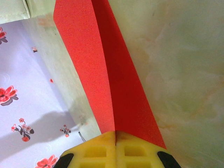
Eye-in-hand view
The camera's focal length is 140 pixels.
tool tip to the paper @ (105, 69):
1.9 inches
